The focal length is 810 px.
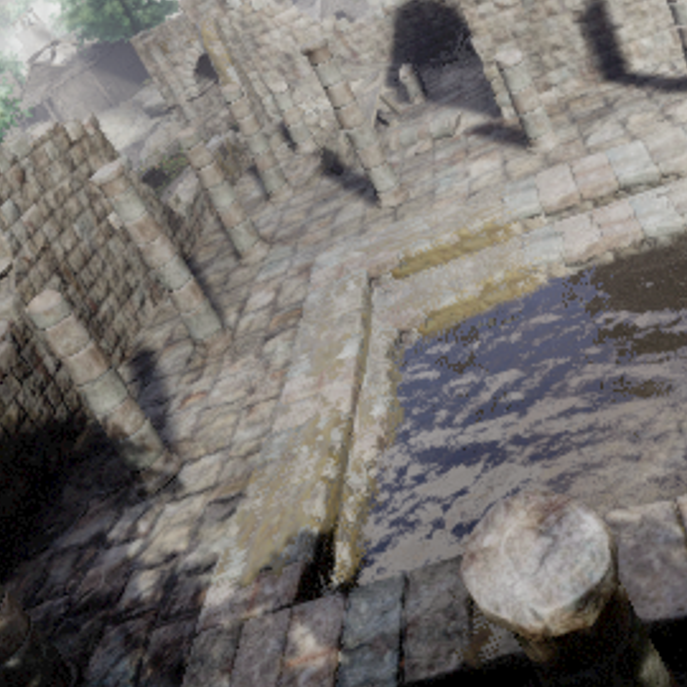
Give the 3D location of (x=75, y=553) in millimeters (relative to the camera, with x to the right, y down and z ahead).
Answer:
(-3826, 2862, 12698)

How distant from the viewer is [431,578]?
8594 mm

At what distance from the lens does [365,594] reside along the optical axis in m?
8.91

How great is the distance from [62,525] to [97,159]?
8.65m

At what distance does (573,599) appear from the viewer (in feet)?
10.1

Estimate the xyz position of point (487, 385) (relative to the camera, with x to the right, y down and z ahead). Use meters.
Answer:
(2.04, 0.51, 11.73)

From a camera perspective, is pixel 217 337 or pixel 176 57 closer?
pixel 217 337

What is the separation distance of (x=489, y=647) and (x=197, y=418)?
771cm

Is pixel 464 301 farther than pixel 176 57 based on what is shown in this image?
No

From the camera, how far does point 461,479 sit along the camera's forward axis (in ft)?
34.4

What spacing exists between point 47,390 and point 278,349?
4.17 metres

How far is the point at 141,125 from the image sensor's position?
219 feet

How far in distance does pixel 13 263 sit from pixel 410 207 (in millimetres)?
7829

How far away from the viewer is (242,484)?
12178mm

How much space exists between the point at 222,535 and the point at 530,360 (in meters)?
4.77

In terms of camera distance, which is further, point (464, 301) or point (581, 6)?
point (581, 6)

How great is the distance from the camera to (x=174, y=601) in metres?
10.8

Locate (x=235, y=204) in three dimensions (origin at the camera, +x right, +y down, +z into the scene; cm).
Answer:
(-240, -317, 1803)

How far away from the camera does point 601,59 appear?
17914mm

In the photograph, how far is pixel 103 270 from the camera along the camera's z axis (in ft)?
57.7

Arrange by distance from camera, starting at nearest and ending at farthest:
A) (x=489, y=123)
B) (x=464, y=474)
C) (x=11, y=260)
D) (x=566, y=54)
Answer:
1. (x=464, y=474)
2. (x=11, y=260)
3. (x=566, y=54)
4. (x=489, y=123)

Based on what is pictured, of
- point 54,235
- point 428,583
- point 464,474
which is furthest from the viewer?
point 54,235

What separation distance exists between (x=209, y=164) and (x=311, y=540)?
10052mm
